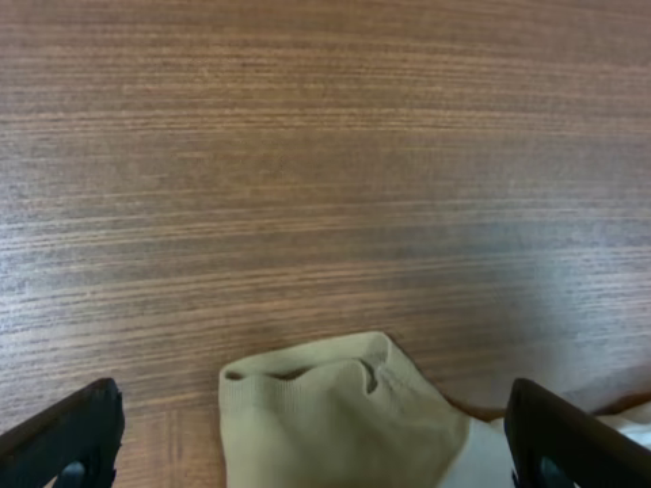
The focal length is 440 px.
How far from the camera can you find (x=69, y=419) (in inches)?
2.95

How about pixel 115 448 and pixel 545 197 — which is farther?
pixel 545 197

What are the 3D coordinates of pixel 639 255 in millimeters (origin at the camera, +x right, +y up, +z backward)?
(153, -6, -215)

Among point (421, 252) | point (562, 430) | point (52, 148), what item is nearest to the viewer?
point (562, 430)

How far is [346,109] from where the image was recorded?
18.7 centimetres

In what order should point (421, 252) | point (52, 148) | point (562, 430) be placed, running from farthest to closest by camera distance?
point (421, 252) → point (52, 148) → point (562, 430)

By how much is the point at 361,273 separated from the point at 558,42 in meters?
0.152

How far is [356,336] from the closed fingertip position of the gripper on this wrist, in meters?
0.085

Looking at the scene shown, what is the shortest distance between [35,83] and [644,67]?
281mm

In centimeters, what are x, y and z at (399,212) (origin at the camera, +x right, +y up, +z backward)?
(3.1, 1.4, -18.8)

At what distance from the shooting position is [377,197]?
7.35 inches

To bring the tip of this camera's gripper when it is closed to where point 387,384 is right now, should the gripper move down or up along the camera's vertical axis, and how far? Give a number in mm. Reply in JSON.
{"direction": "down", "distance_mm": 24}

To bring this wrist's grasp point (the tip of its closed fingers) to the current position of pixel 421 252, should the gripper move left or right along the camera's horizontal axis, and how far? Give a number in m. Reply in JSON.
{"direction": "right", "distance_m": 0.043}

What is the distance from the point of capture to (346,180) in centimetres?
18.4

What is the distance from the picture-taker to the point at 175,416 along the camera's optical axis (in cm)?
16.1

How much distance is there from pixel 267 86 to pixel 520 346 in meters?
0.157

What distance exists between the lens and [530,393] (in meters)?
0.086

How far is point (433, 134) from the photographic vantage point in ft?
0.640

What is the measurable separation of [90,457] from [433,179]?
16.0 centimetres

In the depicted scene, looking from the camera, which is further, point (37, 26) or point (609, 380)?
point (609, 380)

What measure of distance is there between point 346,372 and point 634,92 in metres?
0.201

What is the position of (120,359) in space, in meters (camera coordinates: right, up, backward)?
(-0.075, -0.042, -0.159)

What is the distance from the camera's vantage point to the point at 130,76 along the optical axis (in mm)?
168

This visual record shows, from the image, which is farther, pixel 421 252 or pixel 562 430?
pixel 421 252

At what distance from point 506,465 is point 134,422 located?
154mm

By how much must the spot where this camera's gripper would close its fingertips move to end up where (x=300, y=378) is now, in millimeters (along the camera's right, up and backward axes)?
(-7, -19, -78)

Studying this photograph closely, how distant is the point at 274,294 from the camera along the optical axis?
173 mm
